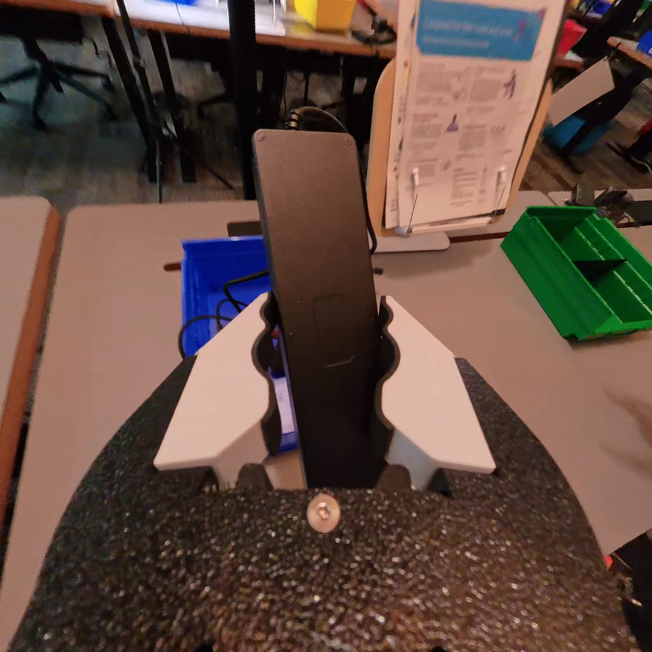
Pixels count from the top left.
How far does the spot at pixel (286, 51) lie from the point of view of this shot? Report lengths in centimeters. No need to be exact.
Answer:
approximately 130 cm
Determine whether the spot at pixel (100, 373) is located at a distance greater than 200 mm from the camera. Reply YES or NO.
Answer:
YES
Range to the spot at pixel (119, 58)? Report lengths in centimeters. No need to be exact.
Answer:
approximately 129 cm
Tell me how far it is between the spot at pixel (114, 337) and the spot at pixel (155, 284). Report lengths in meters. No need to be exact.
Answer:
approximately 0.11 m
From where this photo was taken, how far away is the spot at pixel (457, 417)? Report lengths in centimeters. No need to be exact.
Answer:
approximately 7 cm
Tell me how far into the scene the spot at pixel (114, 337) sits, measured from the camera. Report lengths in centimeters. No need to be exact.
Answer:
approximately 40 cm
